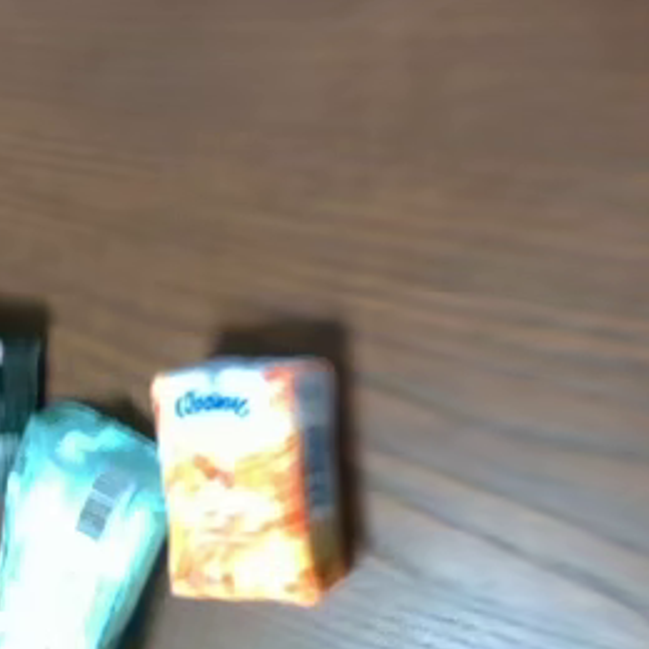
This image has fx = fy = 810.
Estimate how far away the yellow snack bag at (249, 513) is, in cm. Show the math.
Real size ≈ 7.3 cm
Edges: (241, 359), (254, 598)
Size in the image = √((254 − 241)² + (598 − 359)²) = 239 px
Depth = focal length × real size / size in the image = 810 × 7.3 / 239 = 24.7 cm
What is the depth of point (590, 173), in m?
0.217
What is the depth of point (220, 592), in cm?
25.4
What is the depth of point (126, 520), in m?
0.276
